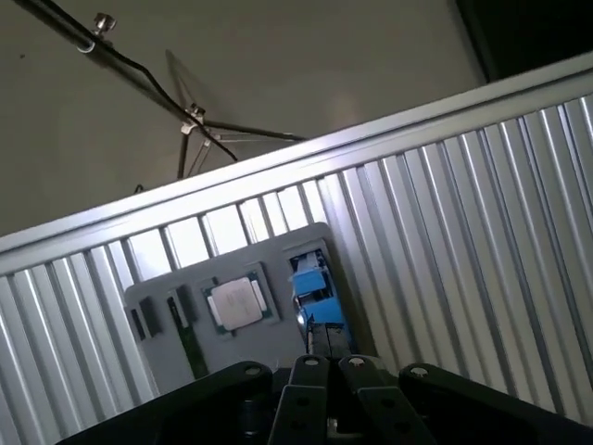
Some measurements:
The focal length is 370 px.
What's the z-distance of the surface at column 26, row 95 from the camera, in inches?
~46.5 in
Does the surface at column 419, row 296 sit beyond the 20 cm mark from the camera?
Yes
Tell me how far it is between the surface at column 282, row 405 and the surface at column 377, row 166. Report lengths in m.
~0.292 m
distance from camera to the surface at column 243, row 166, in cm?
~34.9 cm
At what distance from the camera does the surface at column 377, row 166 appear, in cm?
~35.1 cm
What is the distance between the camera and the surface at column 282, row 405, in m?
~0.089 m
